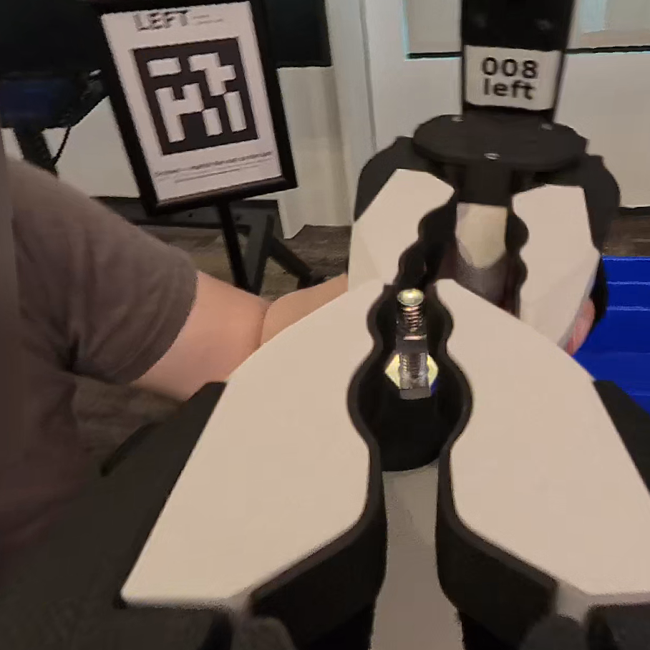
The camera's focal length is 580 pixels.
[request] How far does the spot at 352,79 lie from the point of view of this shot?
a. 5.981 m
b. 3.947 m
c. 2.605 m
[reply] c
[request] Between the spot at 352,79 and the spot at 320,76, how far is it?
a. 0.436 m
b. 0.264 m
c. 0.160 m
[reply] c
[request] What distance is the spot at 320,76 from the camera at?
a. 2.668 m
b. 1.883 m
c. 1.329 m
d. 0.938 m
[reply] a
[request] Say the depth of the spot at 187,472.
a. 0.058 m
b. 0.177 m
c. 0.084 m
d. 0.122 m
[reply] c
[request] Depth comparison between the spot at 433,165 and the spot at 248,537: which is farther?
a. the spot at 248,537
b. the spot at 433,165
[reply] b
